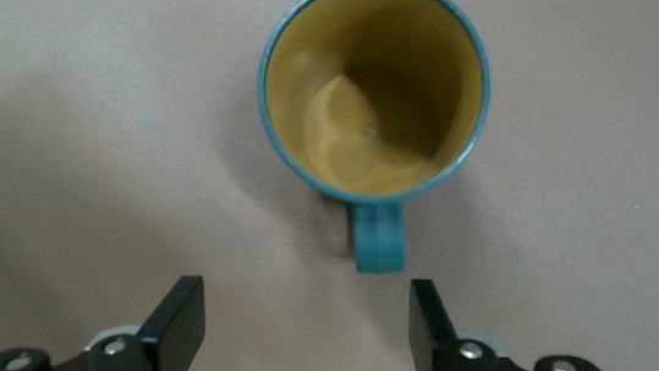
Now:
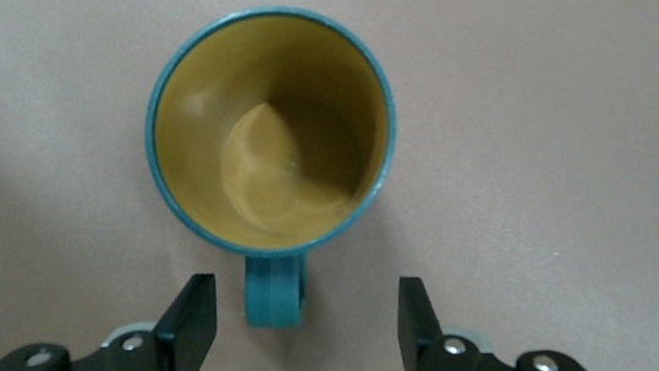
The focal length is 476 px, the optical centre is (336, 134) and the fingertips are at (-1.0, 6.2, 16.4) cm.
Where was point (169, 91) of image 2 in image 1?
[274, 58]
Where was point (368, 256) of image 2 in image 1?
[449, 215]
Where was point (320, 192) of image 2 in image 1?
[400, 157]
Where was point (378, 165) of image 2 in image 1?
[469, 126]
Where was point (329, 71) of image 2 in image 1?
[411, 37]
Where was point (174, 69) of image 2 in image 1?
[279, 36]
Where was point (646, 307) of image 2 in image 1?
out of view
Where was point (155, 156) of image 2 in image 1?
[268, 117]
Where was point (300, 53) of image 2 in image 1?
[384, 20]
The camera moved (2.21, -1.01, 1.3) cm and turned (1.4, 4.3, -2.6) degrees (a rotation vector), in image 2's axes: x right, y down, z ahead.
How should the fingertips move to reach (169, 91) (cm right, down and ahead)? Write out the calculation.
Same point in image 1: (274, 58)
Lens distortion: small
Without the rotation = (274, 58) rotated by (-1.4, -4.3, 2.6) degrees = (241, 65)
Disparity in x = 241 - 169 = 72 px
Pixels from centre = 241 - 336 = -95 px
Depth = (focal length * move right - pixels from centre * move ahead) / disparity = (476 * 2.21 - (-95) * 1.3) / 72 = (1051.96 - (-123.5)) / 72 = 1175.46 / 72 = 16.3 cm
Right of the camera = (x - centre x) * depth / focal length = (169 - 336) * 16.3 / 476 = -5.7 cm
Down from the camera = (y - centre y) * depth / focal length = (91 - 134) * 16.3 / 476 = -1.5 cm
Offset = (right, down, depth) - fingertips = (-5.7, -1.5, 16.3) - (-1.0, 6.2, 16.4) = (-4.7, -7.7, -0.1) cm
Is that point where the fingertips would close? no
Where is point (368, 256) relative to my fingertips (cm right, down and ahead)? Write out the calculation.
Same point in image 1: (449, 215)
Lens distortion: small
Without the rotation = (449, 215) rotated by (-1.4, -4.3, 2.6) degrees = (408, 230)
Disparity in x = 408 - 368 = 40 px
Pixels from centre = 408 - 336 = 72 px
Depth = (focal length * move right - pixels from centre * move ahead) / disparity = (476 * 2.21 - 72 * 1.3) / 40 = (1051.96 - 93.6) / 40 = 958.36 / 40 = 24.0 cm
Right of the camera = (x - centre x) * depth / focal length = (368 - 336) * 24.0 / 476 = 1.6 cm
Down from the camera = (y - centre y) * depth / focal length = (256 - 134) * 24.0 / 476 = 6.2 cm
Offset = (right, down, depth) - fingertips = (1.6, 6.2, 24.0) - (-1.0, 6.2, 16.4) = (2.6, 0.0, 7.6) cm
Is that point where the fingertips would close? no
